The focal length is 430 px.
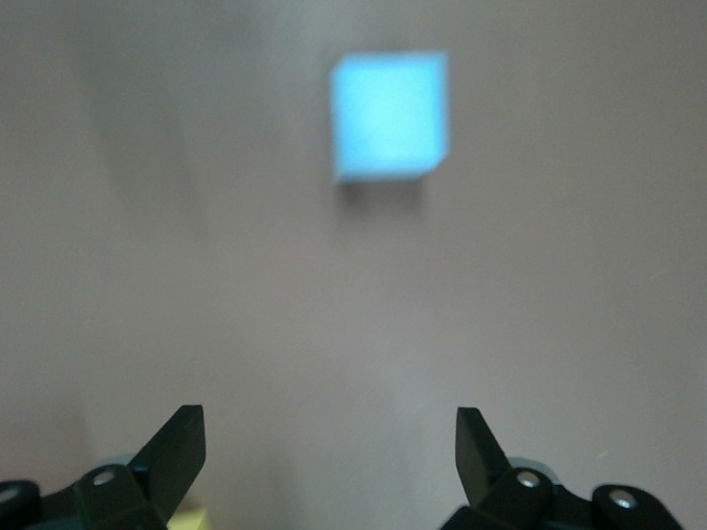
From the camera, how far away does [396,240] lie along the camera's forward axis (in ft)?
1.014

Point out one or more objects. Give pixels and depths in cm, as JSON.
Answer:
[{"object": "light blue block", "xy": [389, 116], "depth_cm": 24.4}]

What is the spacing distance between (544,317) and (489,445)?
0.228 metres

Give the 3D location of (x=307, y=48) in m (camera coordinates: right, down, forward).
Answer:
(-0.034, -0.153, 0.294)

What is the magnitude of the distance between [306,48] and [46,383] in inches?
11.87

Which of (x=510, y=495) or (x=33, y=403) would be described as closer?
(x=510, y=495)

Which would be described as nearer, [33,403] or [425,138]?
[425,138]

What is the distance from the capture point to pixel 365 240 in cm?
30.8

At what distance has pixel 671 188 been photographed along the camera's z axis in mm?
321

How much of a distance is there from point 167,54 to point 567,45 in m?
0.282

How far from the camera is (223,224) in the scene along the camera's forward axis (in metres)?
0.302

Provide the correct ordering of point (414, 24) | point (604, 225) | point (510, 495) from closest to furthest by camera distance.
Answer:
point (510, 495)
point (414, 24)
point (604, 225)

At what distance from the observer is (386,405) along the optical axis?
323mm

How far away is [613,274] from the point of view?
0.325 metres

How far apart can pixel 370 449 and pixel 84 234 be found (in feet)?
0.852

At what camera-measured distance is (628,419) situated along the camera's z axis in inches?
13.30

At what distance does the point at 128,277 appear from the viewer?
302 millimetres

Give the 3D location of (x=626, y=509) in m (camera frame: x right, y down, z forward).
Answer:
(0.058, 0.052, 0.092)
